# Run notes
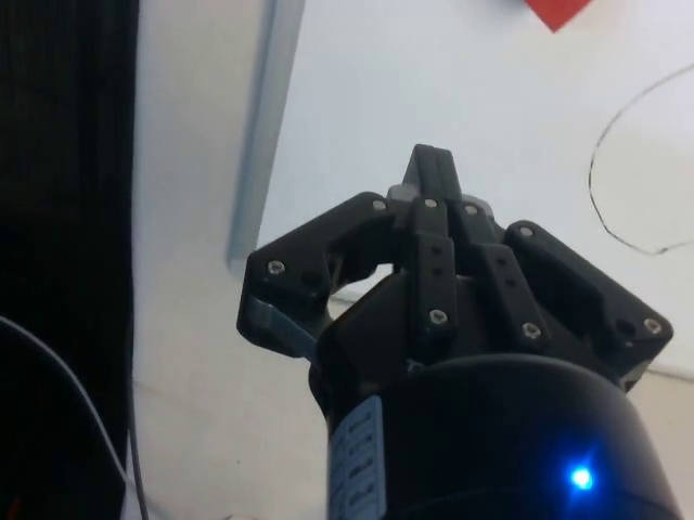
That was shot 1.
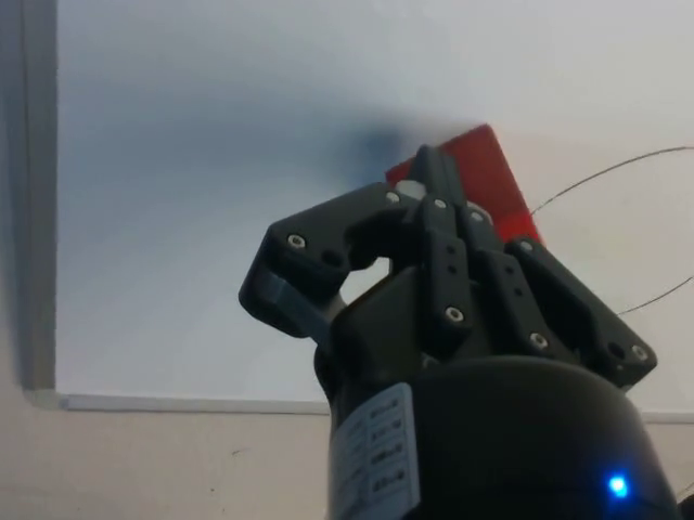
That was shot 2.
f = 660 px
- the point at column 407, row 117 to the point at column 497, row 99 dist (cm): 3.7
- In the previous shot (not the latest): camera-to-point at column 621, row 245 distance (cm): 49.7
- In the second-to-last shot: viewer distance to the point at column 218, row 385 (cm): 65.1
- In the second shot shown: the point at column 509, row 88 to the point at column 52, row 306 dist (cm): 24.4
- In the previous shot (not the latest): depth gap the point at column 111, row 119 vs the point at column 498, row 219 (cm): 77.6
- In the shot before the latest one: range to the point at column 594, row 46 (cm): 40.2
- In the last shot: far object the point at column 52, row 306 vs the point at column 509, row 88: point at column 52, row 306
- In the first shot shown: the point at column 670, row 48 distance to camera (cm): 40.0
